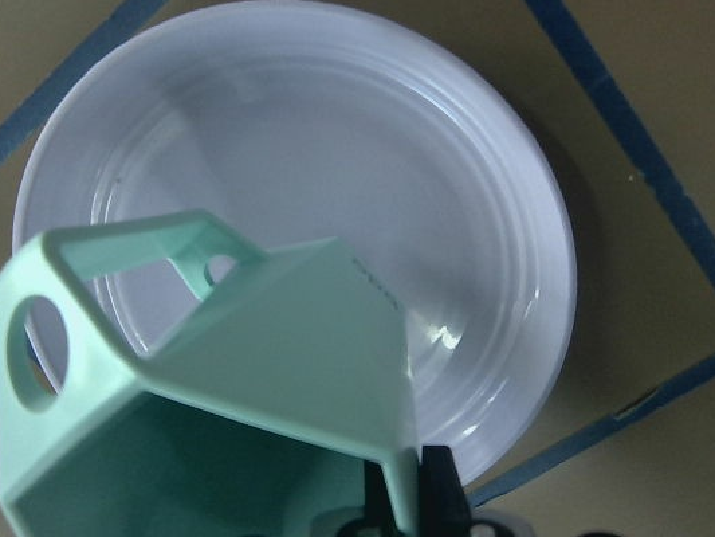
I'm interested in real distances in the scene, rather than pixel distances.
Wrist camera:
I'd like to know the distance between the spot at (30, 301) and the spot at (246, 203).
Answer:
Around 98 millimeters.
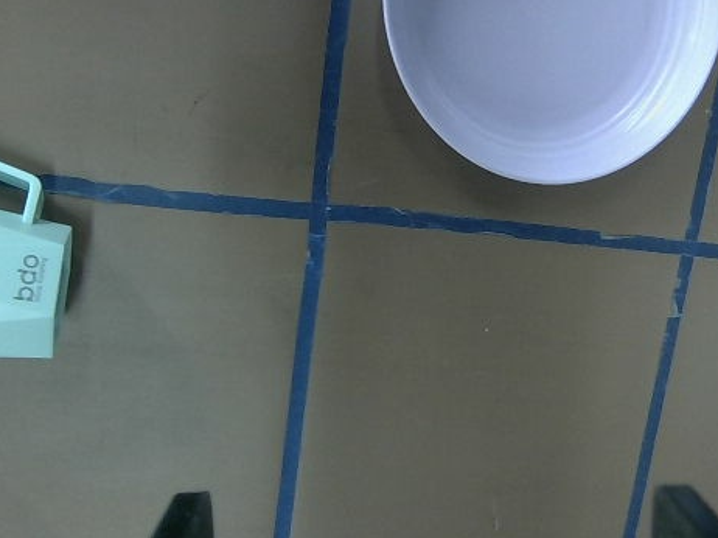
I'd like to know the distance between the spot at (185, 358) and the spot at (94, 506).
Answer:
Around 102 millimeters.
